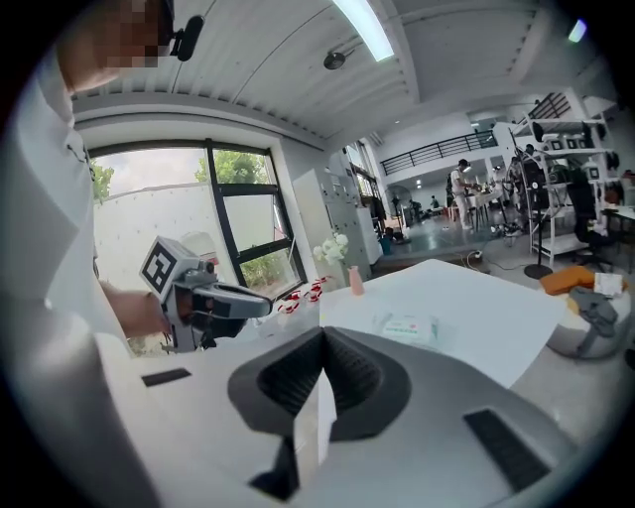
How far back from point (339, 314) is point (276, 300) along the optical axis, in cm?
131.7
which is nearer, point (283, 120) or point (229, 335)
point (229, 335)
point (355, 261) further than 500 centimetres from cam
no
